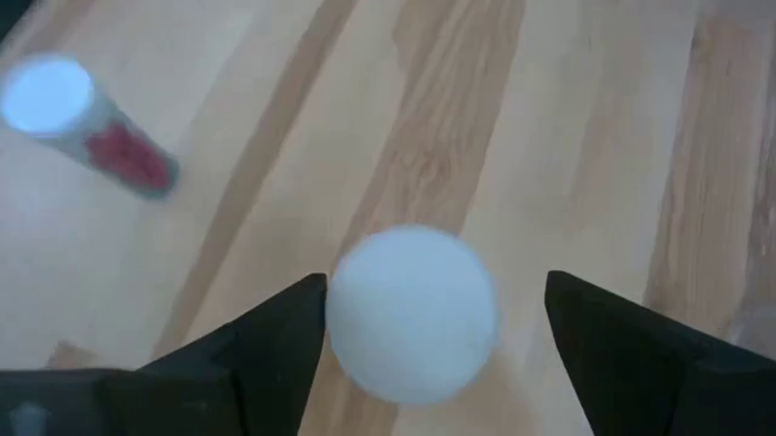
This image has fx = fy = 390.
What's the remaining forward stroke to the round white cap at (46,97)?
24 mm
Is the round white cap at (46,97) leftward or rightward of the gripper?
left
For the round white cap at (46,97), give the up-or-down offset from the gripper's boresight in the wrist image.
up by 49 mm
